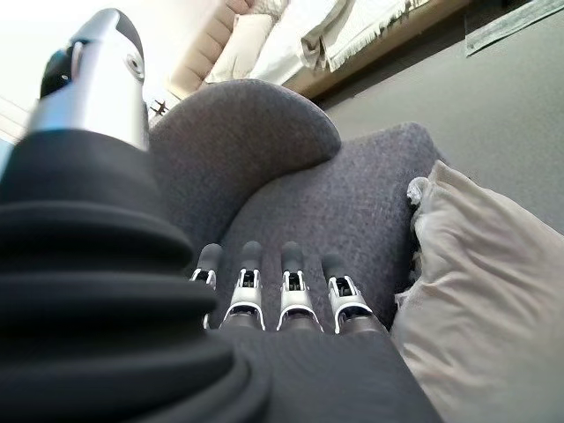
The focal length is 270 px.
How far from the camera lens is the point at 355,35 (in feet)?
3.960

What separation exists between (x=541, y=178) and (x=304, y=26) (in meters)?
1.099

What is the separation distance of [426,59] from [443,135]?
446 millimetres

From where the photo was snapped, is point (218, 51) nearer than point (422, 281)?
No

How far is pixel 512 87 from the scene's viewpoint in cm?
80.8

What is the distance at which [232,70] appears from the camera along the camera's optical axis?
2.091 metres

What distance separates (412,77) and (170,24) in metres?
1.776

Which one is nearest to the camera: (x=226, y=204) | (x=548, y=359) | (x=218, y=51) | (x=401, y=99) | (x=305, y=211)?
(x=548, y=359)

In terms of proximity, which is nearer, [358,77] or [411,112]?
[411,112]

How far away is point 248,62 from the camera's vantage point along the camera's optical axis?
6.769 ft

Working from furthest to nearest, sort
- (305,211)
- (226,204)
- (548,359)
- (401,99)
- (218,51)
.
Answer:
1. (218,51)
2. (401,99)
3. (226,204)
4. (305,211)
5. (548,359)

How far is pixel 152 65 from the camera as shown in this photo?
6.506 feet

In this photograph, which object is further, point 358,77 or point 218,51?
point 218,51

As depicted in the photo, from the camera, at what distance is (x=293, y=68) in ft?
5.559

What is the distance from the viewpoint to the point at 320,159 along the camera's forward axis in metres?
0.674

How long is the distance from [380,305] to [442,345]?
0.087 m

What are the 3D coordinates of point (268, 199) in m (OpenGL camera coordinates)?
(0.015, -0.012, -0.765)

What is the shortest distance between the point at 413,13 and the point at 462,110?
423mm

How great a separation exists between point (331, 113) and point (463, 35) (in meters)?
0.629

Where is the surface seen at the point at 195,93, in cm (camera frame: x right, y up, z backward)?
(-19.0, 28.5, -77.1)

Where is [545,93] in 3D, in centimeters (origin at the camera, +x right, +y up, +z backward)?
(74.1, 26.7, -72.7)

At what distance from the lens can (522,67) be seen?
81.2 centimetres

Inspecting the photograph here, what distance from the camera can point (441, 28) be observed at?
1113mm
